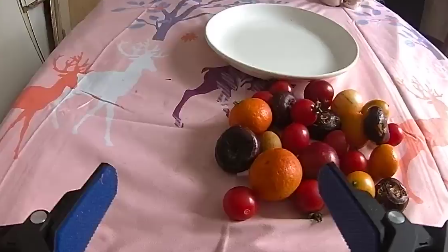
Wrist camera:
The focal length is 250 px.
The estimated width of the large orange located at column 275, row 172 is 4.5 cm.
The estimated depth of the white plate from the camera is 42.0 cm.
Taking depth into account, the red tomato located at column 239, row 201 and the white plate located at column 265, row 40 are 30.7 cm apart.
